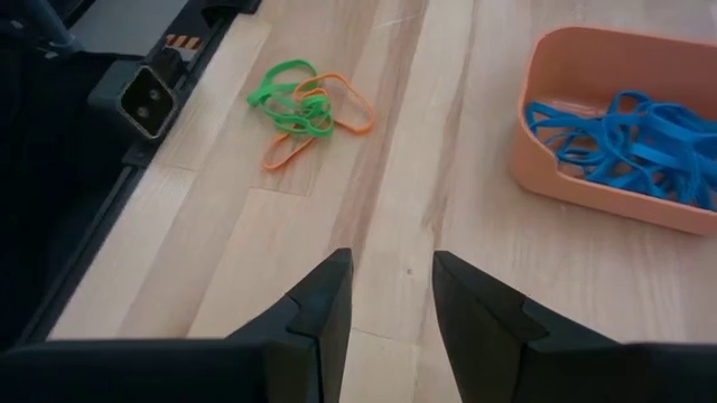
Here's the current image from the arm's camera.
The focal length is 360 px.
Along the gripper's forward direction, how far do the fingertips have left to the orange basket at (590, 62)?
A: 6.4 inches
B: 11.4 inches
A
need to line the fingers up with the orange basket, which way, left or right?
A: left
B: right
B
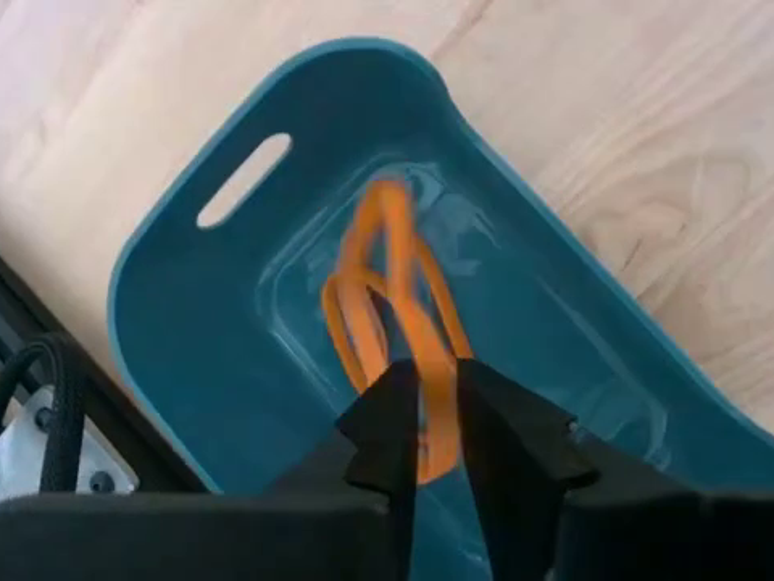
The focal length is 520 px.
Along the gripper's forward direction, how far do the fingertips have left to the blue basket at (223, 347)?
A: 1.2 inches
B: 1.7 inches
B
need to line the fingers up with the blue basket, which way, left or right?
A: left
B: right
A
